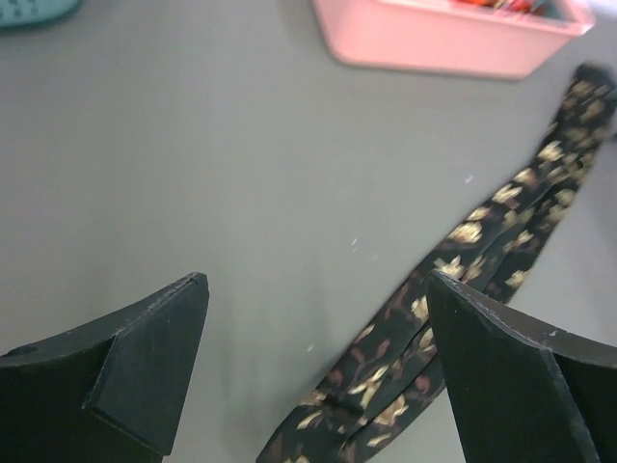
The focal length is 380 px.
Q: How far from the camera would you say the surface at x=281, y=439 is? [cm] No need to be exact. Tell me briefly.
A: Depth: 19 cm.
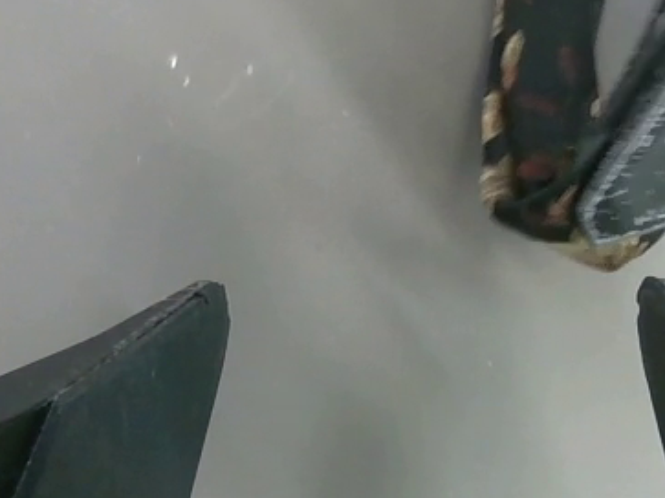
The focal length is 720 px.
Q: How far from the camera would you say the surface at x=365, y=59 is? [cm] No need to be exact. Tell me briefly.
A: Depth: 22 cm.
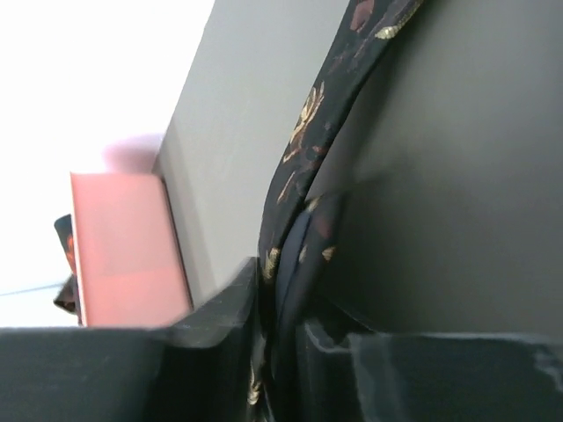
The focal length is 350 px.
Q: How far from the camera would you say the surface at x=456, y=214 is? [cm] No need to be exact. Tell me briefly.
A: Depth: 9 cm.
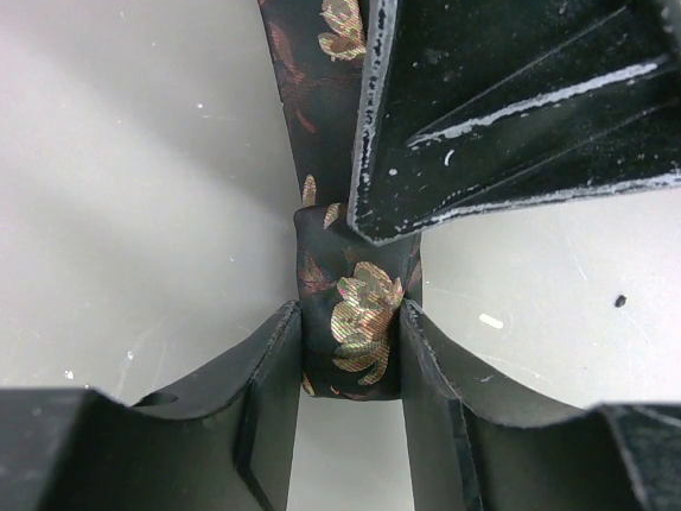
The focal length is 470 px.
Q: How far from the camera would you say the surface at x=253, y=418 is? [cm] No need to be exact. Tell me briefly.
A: Depth: 8 cm.
